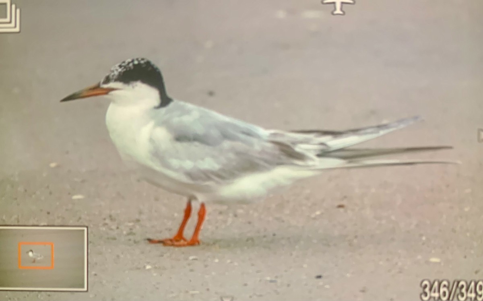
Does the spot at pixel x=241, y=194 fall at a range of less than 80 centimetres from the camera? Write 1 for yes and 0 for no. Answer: 1
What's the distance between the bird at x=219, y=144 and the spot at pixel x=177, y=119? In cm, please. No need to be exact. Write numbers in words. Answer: four centimetres
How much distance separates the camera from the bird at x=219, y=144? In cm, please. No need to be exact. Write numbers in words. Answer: sixty-two centimetres
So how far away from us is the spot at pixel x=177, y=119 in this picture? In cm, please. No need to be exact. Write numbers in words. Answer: sixty-three centimetres
